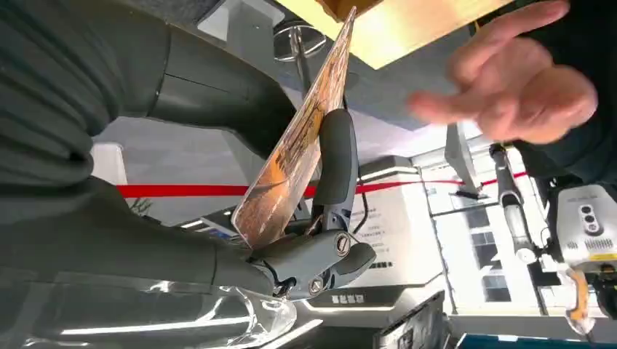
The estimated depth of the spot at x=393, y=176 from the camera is 5.256 m.
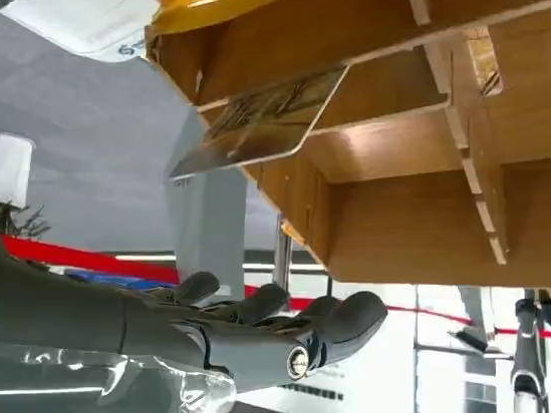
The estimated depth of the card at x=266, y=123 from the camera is 0.144 m.
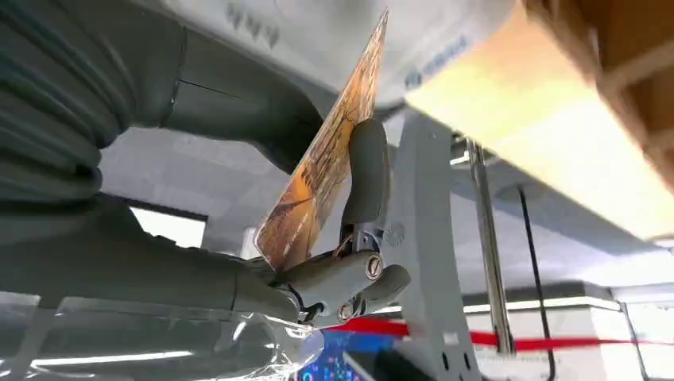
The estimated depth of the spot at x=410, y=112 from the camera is 1.353 m.
